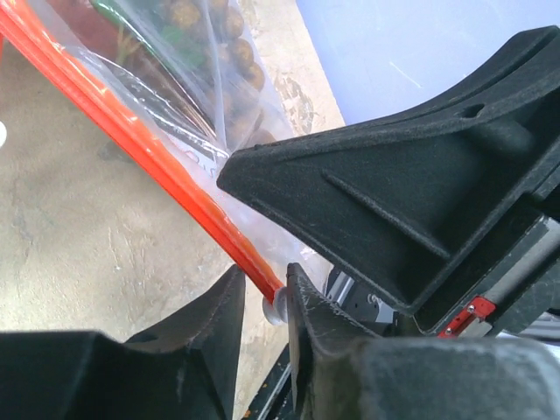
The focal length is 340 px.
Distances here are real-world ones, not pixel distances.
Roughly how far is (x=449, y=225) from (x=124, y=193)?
221 mm

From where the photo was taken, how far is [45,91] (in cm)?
21.7

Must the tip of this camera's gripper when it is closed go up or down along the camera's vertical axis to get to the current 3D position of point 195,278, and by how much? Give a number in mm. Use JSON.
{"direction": "down", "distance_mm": 30}

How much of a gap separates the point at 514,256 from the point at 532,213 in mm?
13

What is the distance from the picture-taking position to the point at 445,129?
98 mm

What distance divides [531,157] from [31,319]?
252 millimetres

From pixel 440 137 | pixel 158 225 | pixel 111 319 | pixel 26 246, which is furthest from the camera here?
pixel 158 225

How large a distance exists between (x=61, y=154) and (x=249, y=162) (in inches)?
6.85

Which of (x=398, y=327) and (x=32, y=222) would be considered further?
(x=398, y=327)

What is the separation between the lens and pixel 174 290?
26.9 cm

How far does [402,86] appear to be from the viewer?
0.510 m

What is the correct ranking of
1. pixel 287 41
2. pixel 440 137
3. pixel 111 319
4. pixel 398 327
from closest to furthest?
pixel 440 137 → pixel 111 319 → pixel 398 327 → pixel 287 41

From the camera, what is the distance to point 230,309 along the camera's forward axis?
11.5 cm

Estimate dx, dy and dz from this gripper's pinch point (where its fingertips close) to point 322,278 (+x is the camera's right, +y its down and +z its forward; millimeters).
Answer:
(56, 58, 281)

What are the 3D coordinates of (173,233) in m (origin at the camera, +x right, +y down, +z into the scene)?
(-0.090, 0.016, 0.276)

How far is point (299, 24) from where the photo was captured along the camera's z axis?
471mm

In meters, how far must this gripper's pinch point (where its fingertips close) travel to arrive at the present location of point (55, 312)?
0.148

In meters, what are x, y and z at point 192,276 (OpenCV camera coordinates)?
(-0.076, 0.053, 0.284)

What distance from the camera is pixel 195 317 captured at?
0.087 metres

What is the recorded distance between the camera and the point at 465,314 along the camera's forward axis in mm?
105

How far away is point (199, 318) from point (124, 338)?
0.185 metres

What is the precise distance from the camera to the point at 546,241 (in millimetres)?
97

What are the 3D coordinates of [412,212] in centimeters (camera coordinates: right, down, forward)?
(4.2, 0.0, 11.2)

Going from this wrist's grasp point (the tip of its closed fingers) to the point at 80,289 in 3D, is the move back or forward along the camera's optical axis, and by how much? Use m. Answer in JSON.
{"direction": "forward", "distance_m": 0.069}

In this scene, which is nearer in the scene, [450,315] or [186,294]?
[450,315]

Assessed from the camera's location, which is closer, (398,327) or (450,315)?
(450,315)
